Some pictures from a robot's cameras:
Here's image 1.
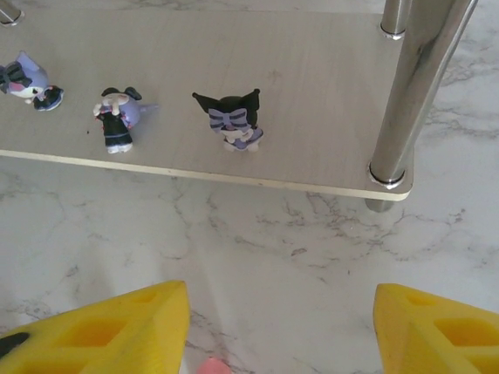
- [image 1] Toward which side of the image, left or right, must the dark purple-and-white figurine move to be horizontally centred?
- right
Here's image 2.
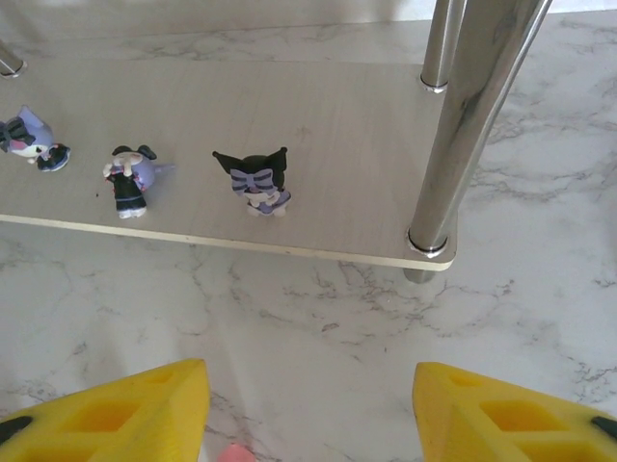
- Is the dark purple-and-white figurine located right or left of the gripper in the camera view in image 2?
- left
